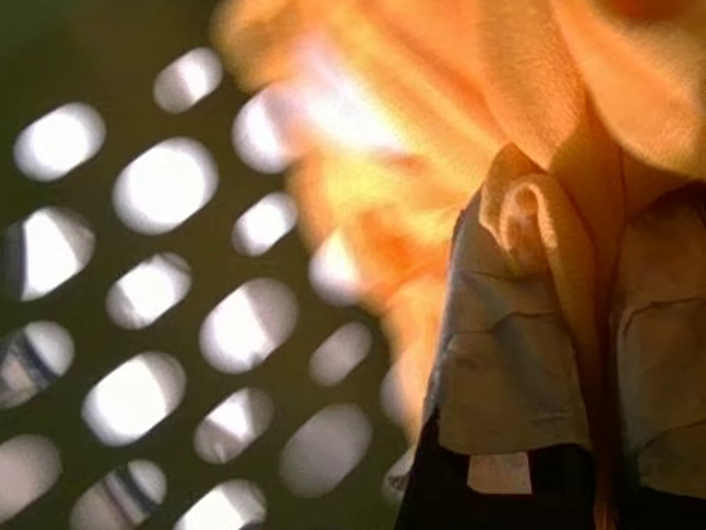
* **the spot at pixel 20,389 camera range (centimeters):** 22.3
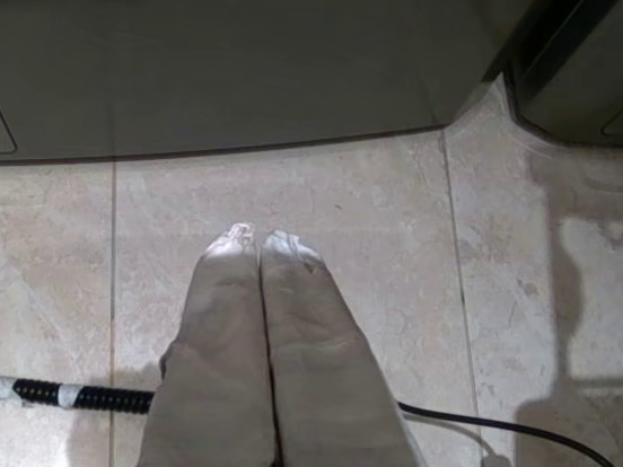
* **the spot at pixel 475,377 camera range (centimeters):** 69.8
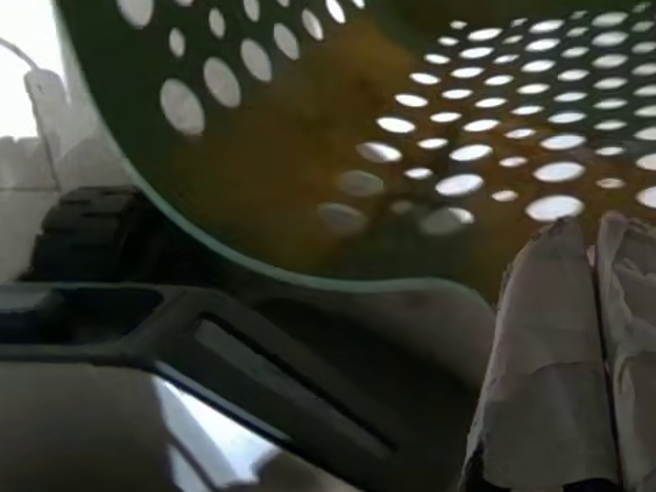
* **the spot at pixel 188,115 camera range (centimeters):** 34.4
